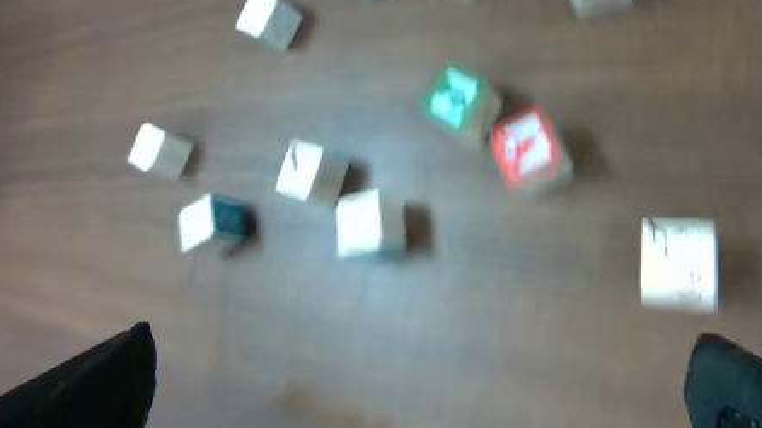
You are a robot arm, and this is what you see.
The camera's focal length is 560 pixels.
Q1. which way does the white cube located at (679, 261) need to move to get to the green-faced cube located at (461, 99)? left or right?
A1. left

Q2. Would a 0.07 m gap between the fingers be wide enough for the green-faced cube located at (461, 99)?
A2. yes

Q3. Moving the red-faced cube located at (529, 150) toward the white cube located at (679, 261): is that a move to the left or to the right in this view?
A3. right

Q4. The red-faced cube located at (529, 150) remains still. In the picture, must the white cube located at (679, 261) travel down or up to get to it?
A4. up

